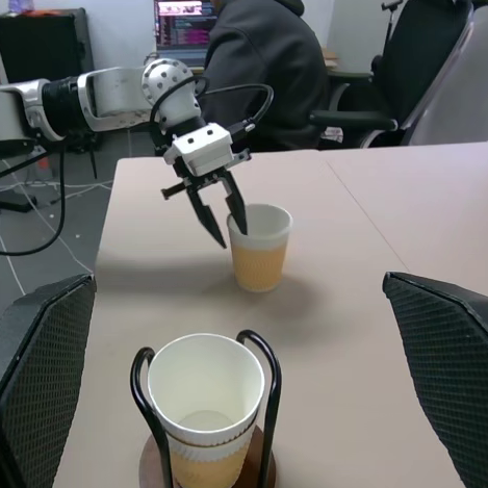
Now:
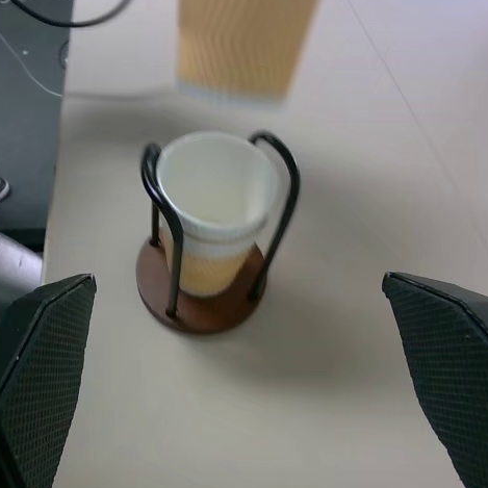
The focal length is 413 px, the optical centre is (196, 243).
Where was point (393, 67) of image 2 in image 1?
[394, 241]
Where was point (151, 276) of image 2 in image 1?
[154, 474]
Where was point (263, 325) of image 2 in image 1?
out of view
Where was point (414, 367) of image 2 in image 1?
on the gripper
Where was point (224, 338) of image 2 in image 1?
out of view
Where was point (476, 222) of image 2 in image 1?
out of view
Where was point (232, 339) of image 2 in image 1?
out of view
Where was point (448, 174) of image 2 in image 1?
hidden
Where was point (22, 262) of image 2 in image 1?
hidden
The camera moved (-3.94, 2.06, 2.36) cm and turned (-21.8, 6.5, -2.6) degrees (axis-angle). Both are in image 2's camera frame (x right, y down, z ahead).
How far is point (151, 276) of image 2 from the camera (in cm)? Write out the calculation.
Same point in image 1: (154, 474)
Lens distortion: small
Corrected for the turn = (154, 474) rotated by (21.8, -6.5, 2.6) degrees = (107, 296)
Shift in x = 107 - 151 = -44 px
Pixels from centre = 107 - 196 = -89 px
Depth = (focal length × move right - pixels from centre × move ahead) / shift = (413 × (-3.94) - (-89) × 2.36) / (-44) = (-1627.22 - (-210.04)) / (-44) = -1417.18 / (-44) = 32.2 cm
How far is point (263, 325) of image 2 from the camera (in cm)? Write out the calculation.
Same point in image 1: out of view, so can't triangulate
Depth ≈ 30.7 cm
